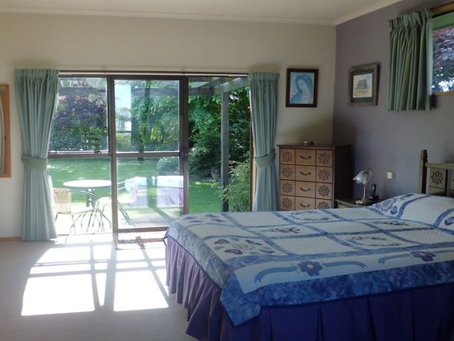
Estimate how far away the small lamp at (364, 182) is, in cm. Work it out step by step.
Opposite edges: (363, 169), (363, 205)
Real span ≈ 40.0 cm
Span in the image = 205 - 169 = 36 px
Focal length ≈ 460 px
Depth = focal length * real span / span in the image = 460 * 40.0 / 36 = 511.1 cm
